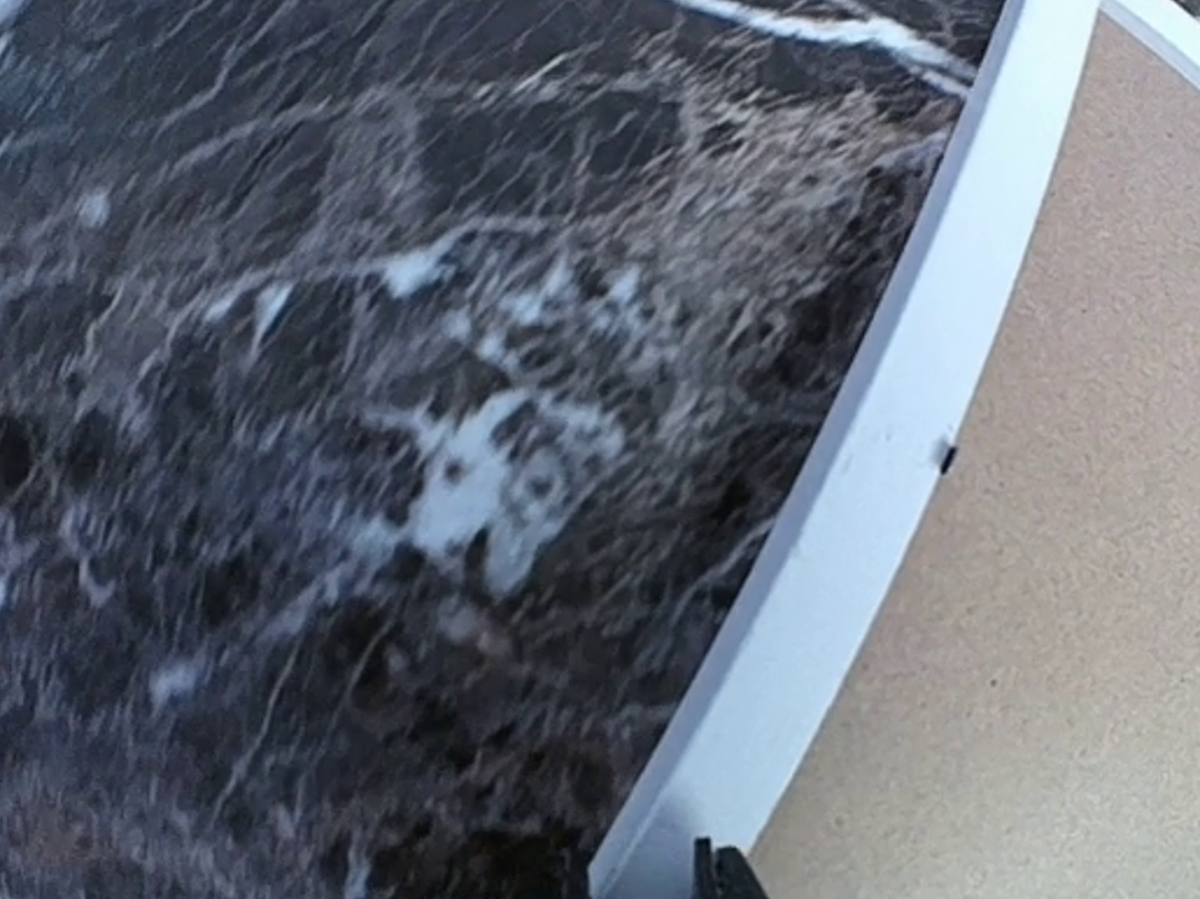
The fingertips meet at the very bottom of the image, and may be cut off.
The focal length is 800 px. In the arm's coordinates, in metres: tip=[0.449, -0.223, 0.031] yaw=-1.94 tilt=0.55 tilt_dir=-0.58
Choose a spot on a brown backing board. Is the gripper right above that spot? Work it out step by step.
Brown backing board: at (1091, 788)
Going straight down, the gripper lands at: (626, 839)
Error right in the picture ≈ 0.083 m
Error up in the picture ≈ -0.003 m
Picture right, in the arm's axes = (cos(yaw), sin(yaw)) = (cos(-1.94), sin(-1.94)) = (-0.361, -0.933)
Picture up, in the arm's axes = (-sin(yaw), cos(yaw)) = (0.933, -0.361)
Move = error right * picture right + error up * picture up = 0.083 * (-0.361, -0.933) + (-0.003) * (0.933, -0.361) = (-0.033, -0.076) m
Goal = tip + move = (0.449, -0.223) + (-0.033, -0.076) = (0.416, -0.299) m
Distance to move = sqrt((-0.033)^2 + (-0.076)^2) = 0.083 m
Lined up (within 0.02 m)? 0.083 >= 0.02, so no
